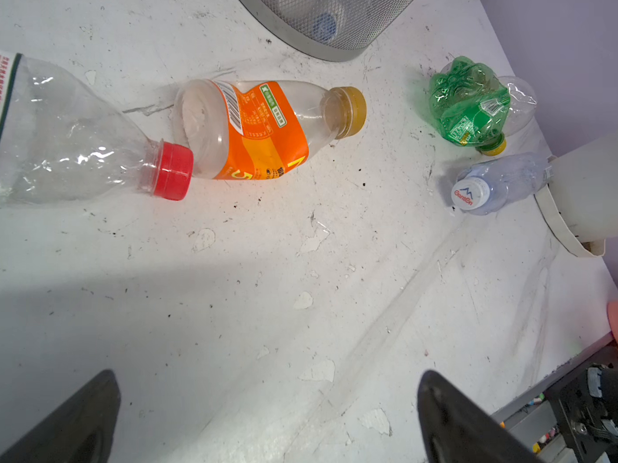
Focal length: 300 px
Q: To make the crushed green bottle near [470, 98] bump the gold cap near [354, 104] by a sideways shove, should the shove go leftward or rightward, as the camera sees it?
[a] rightward
[b] leftward
A: b
Q: If the crushed green bottle near [470, 98] and the orange-label bottle near [268, 144] were lined up directly in front of the lens without changing how far each is from it, which would be at least partly hidden, the orange-label bottle near [268, 144] or the crushed green bottle near [470, 98]?
[a] the orange-label bottle
[b] the crushed green bottle
A: b
Q: If the gripper is at the image centre, which way, right or left, must it move in the image to get away from the crushed green bottle near [470, 98]?
[a] left
[b] right
A: a
Q: If an editor dragged the two together until they overlapped, respecting occlusion by depth, which of the orange-label bottle near [268, 144] or the crushed green bottle near [470, 98] would get covered?
[a] the crushed green bottle
[b] the orange-label bottle
A: a
